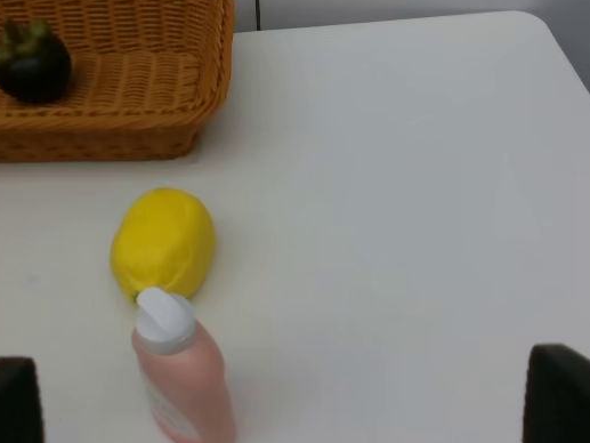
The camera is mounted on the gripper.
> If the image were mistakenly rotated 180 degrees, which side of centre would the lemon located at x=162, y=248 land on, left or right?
Right
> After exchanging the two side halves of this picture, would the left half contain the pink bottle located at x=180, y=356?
No
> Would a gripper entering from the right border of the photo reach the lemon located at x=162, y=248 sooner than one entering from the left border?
No
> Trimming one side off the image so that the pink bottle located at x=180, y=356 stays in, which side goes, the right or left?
Right
